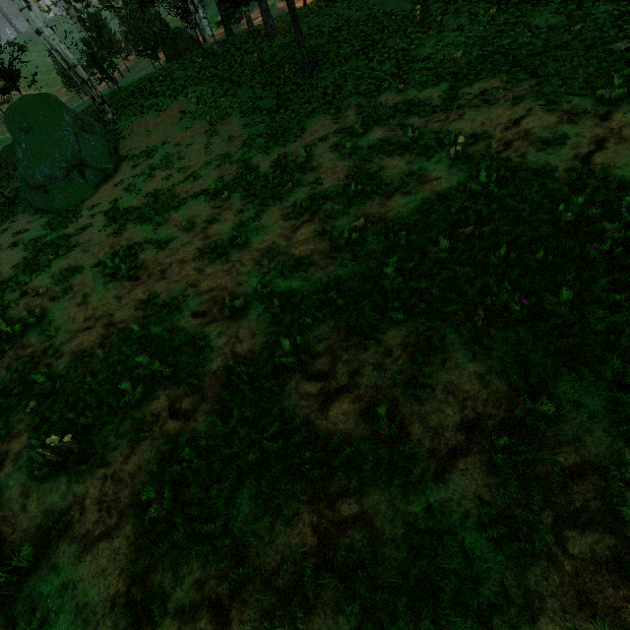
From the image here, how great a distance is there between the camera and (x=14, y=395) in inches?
335

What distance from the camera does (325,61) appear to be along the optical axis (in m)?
18.1

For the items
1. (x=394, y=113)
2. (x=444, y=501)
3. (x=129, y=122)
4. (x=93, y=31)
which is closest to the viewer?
(x=444, y=501)

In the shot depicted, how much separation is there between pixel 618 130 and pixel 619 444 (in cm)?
851

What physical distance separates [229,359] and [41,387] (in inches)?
230

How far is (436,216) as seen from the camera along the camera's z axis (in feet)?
27.1

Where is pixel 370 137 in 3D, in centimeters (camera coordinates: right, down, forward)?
(216, -691, 1224)

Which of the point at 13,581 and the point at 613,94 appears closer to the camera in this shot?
the point at 13,581

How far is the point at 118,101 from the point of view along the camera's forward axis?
928 inches

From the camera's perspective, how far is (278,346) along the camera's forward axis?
6.80m

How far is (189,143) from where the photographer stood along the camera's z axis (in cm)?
1855

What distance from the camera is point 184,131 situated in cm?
1942

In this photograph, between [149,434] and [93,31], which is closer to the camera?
[149,434]

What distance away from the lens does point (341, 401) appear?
569 cm

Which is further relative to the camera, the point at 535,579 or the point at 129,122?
the point at 129,122

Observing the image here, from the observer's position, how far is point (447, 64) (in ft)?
48.4

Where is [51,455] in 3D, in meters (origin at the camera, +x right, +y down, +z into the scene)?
(-5.27, 2.81, 6.30)

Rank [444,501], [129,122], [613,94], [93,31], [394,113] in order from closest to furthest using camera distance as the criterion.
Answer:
[444,501] → [613,94] → [394,113] → [129,122] → [93,31]

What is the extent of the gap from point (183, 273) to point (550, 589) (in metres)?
10.7

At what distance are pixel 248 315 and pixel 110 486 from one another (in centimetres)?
441

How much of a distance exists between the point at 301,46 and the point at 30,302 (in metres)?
18.0

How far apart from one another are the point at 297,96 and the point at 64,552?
65.5 ft

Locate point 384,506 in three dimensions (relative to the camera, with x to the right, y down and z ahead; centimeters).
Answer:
(98, 270, 444)
